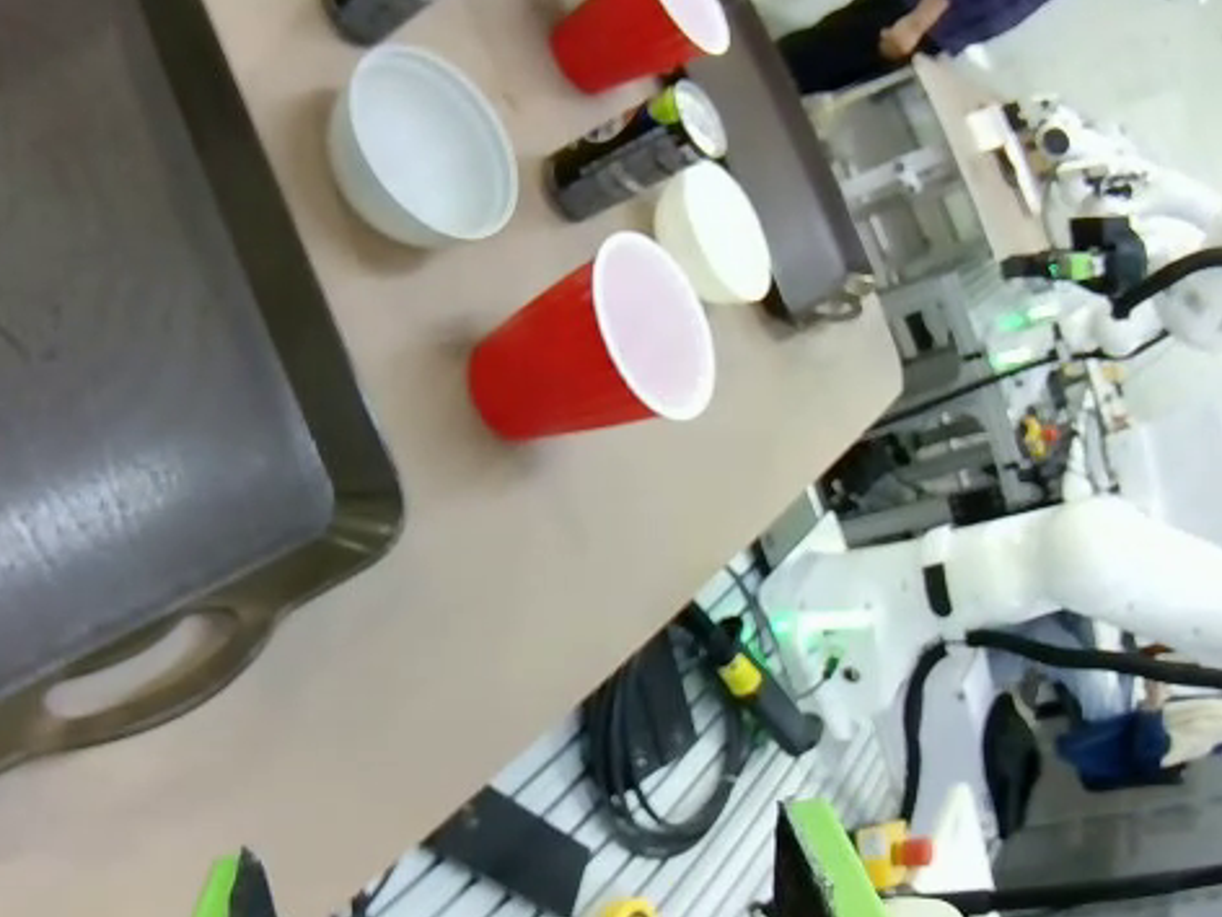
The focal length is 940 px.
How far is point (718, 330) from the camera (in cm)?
73.0
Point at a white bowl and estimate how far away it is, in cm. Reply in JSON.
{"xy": [415, 141], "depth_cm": 49.3}
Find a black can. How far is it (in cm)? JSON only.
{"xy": [674, 133], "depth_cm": 52.9}
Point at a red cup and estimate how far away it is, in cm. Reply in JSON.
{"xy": [588, 382], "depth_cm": 44.5}
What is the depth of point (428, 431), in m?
0.475
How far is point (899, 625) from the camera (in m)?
0.923
